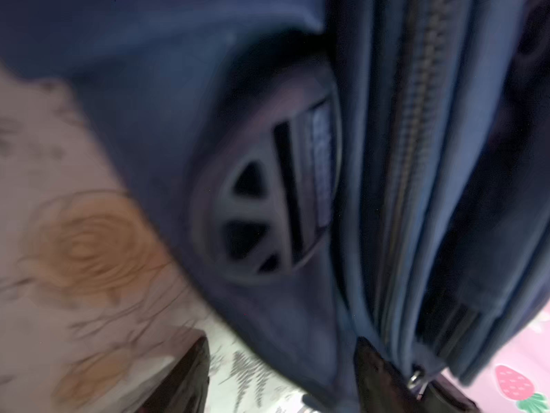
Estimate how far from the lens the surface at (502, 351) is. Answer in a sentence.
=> From the viewpoint of this photo, the surface at (502, 351) is 19.1 inches away.
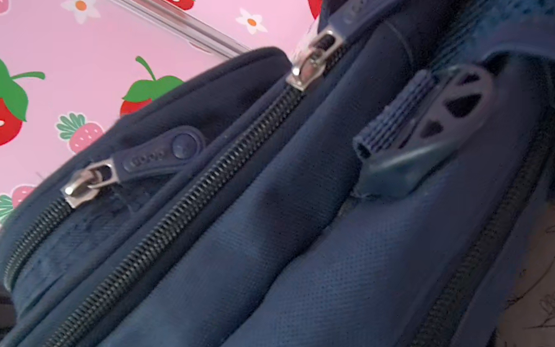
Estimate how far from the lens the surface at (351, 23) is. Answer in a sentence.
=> From the viewpoint of this photo, the surface at (351, 23) is 5.6 inches away.
